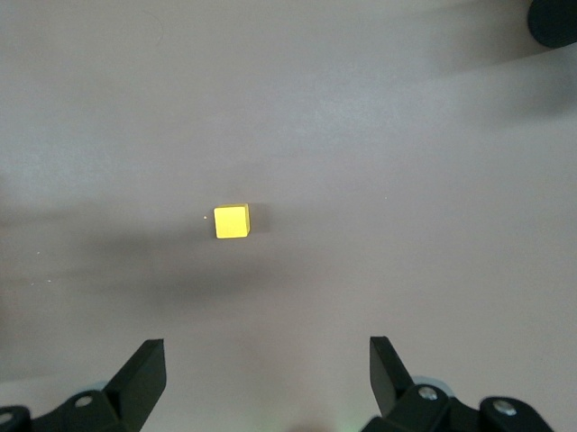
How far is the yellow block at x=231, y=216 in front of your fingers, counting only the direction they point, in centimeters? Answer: ~39.3 cm
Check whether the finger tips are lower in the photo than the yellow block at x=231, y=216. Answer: yes
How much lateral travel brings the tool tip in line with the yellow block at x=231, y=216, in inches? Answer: left: 3.1 in
